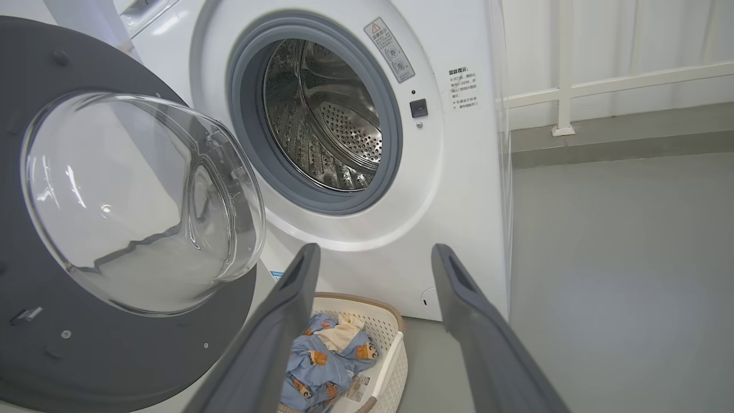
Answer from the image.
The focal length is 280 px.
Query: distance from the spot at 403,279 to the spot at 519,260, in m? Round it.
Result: Roughly 0.31 meters
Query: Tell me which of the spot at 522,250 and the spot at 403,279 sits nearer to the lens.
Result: The spot at 403,279
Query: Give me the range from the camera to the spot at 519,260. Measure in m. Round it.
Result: Roughly 0.66 meters
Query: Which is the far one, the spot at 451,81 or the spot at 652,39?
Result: The spot at 652,39
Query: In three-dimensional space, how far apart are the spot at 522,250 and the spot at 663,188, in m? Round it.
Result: Roughly 0.44 meters
